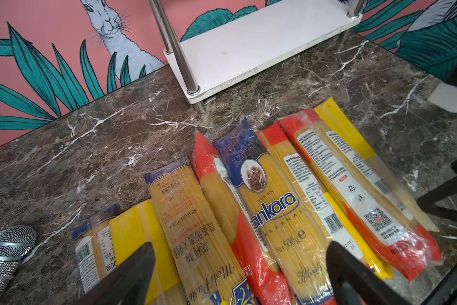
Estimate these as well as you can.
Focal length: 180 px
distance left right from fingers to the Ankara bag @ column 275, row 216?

right by 5.4 centimetres

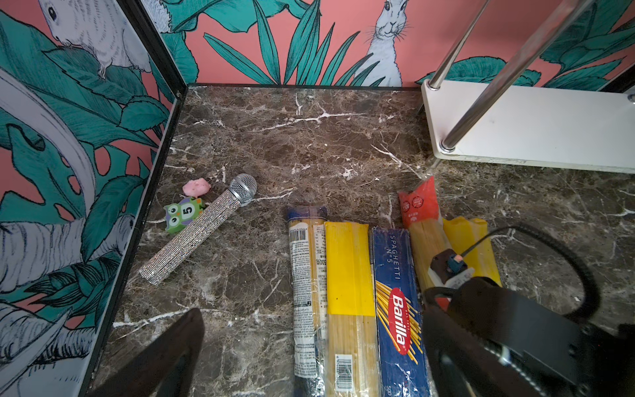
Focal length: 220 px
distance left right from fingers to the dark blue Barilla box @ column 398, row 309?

right by 13.7 centimetres

